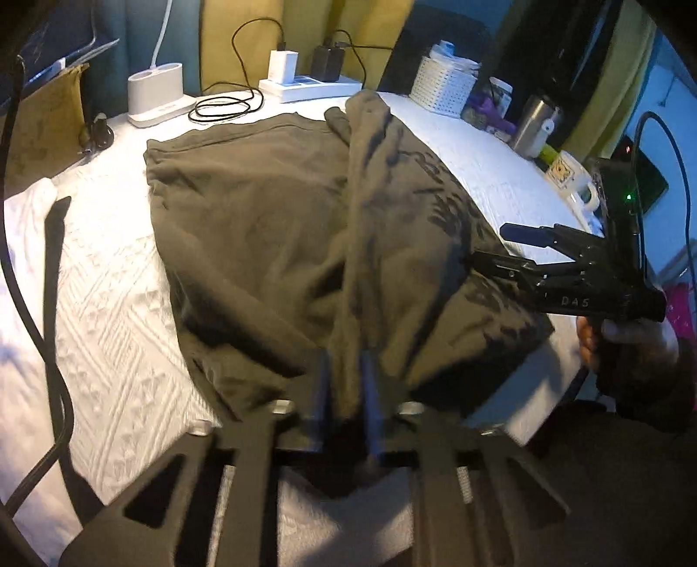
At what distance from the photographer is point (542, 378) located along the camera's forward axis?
17.4 cm

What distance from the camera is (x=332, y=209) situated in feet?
0.59

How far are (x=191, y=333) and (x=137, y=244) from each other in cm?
9.4

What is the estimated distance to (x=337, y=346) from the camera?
12.7cm

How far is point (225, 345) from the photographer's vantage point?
0.411ft

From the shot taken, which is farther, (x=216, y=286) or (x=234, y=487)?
(x=216, y=286)

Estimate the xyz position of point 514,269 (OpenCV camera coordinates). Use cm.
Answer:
(11.8, -1.3, 16.2)

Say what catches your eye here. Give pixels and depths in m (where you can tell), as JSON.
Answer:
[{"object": "steel tumbler", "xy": [533, 127], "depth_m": 0.383}, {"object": "white quilted cover", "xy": [109, 331]}, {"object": "dark olive T-shirt", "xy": [270, 227], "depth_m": 0.161}, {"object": "white mug", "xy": [571, 179]}]

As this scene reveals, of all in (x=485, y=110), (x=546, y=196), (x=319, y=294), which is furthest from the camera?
(x=485, y=110)

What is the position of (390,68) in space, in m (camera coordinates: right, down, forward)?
(0.089, -0.453, 0.408)

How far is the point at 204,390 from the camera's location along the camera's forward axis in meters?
0.12

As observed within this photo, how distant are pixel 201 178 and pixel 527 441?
0.32 metres

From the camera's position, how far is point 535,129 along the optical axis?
0.38 m

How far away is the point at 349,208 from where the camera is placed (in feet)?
0.57

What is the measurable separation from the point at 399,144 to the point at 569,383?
288mm

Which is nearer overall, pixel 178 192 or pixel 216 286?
pixel 216 286

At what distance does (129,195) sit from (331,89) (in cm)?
36.5

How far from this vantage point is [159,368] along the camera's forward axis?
11.8cm
